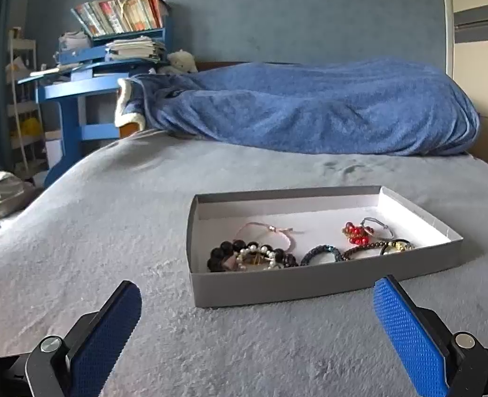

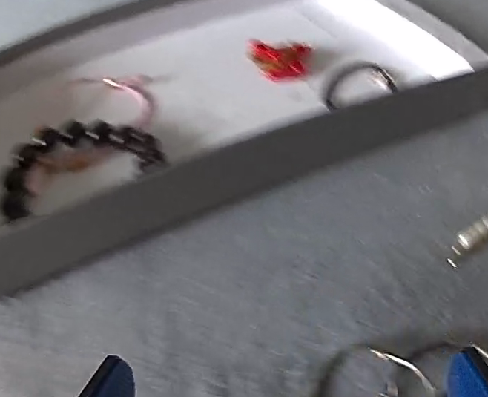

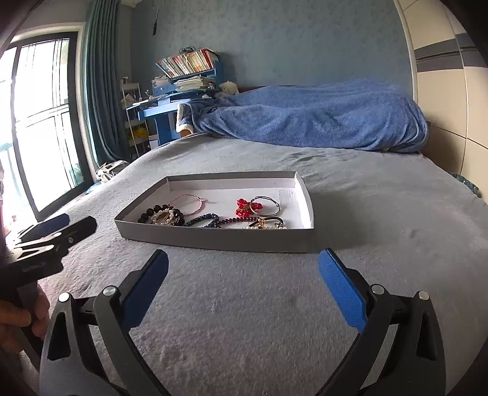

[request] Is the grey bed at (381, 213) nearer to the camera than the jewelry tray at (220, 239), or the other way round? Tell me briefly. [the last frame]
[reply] The closer one is the jewelry tray.
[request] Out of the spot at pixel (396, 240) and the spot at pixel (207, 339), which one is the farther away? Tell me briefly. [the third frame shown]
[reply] Probably the spot at pixel (396, 240).
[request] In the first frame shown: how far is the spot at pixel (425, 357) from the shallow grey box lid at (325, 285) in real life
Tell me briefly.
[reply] I'd say 179 millimetres.
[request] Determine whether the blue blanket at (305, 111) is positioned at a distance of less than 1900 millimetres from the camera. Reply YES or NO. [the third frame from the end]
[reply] YES
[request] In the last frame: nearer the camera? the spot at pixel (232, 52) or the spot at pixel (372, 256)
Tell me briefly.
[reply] I'd say the spot at pixel (372, 256).
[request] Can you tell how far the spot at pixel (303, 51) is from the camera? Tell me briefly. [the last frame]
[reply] Depth: 1211 millimetres.
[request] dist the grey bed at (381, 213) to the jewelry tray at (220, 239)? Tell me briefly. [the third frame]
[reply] Around 279 millimetres, point to point.
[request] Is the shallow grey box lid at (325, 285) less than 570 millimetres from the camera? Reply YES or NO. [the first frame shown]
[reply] YES
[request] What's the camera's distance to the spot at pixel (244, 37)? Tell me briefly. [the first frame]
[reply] 1589 millimetres or so.
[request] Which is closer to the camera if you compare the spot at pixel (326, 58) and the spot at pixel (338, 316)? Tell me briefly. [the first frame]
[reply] The spot at pixel (338, 316) is closer to the camera.
